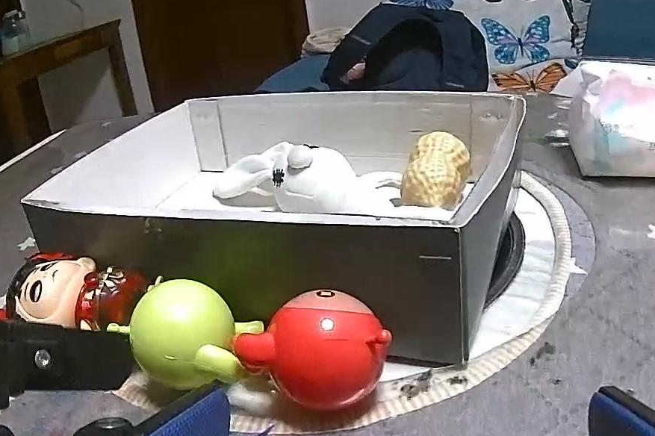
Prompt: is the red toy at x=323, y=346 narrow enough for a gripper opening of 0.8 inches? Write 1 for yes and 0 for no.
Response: 0

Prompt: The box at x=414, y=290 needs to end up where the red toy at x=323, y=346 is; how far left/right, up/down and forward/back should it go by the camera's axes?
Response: 1.3 inches left / 0.8 inches down / 0.9 inches back

